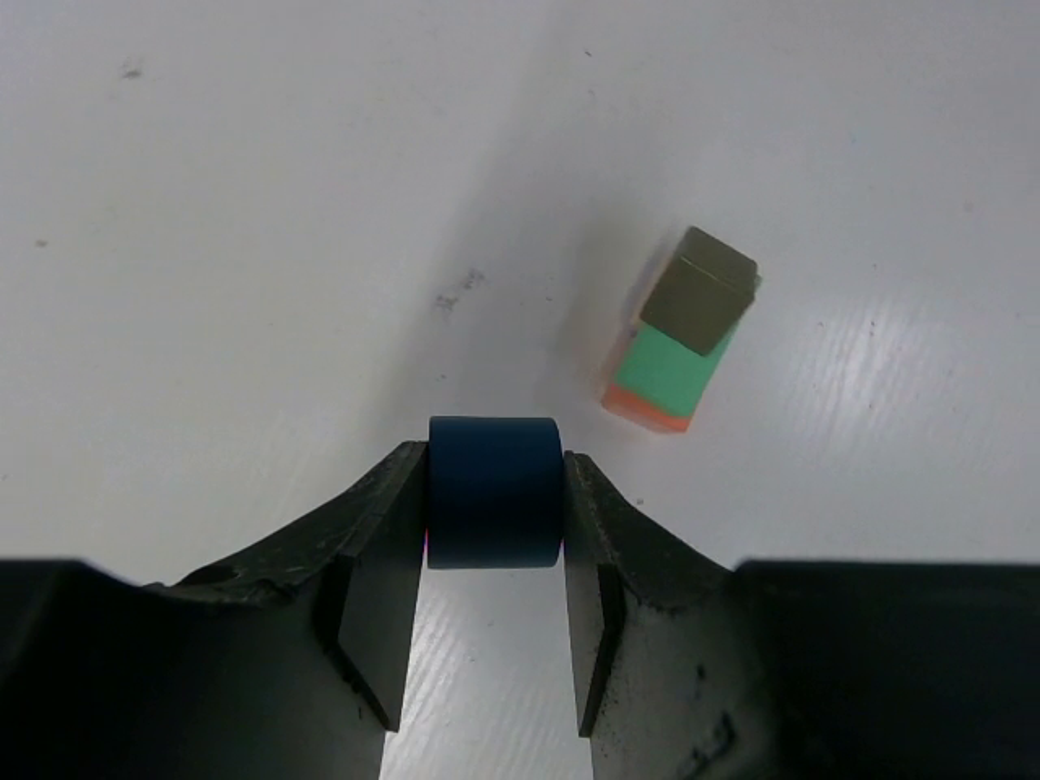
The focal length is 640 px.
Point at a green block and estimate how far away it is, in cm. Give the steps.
Pixel: (658, 369)
Edges: (635, 336), (712, 375)
Span in pixels = √((712 − 635)² + (375 − 336)²) = 86 px
True span ≈ 3.0 cm
Distance = focal length × true span ÷ span in pixels = 640 × 3.0 ÷ 86 = 22.3 cm
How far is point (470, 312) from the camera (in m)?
0.27
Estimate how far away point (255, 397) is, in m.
0.26
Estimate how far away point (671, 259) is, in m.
0.21
